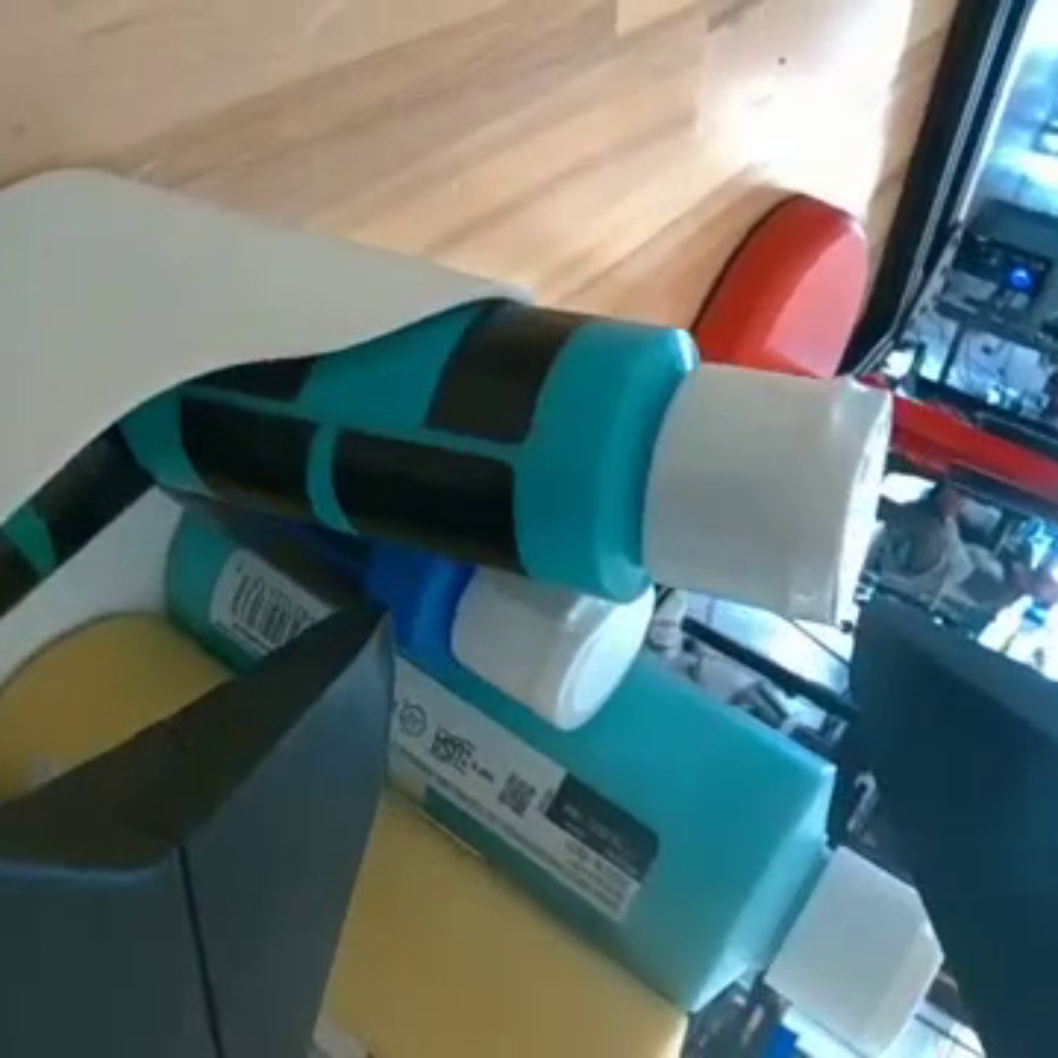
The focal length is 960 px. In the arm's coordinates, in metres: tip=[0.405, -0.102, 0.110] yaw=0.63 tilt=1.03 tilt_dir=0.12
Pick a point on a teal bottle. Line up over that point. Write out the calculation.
Teal bottle: pixel (498, 468)
Spot straight below the gripper: (383, 552)
Error right in the picture ≈ 0.005 m
Error up in the picture ≈ 0.020 m
Picture right, in the arm's axes = (cos(yaw), sin(yaw)) = (cos(0.63), sin(0.63)) = (0.808, 0.589)
Picture up, in the arm's axes = (-sin(yaw), cos(yaw)) = (-0.589, 0.808)
Move = error right × picture right + error up × picture up = 0.005 × (0.808, 0.589) + 0.020 × (-0.589, 0.808) = (-0.008, 0.019) m
Goal = tip + move = (0.405, -0.102) + (-0.008, 0.019) = (0.397, -0.083) m
Distance to move = √((-0.008)² + 0.019²) = 0.021 m
Already lined up (within 0.02 m)? 0.021 ≥ 0.02, so no
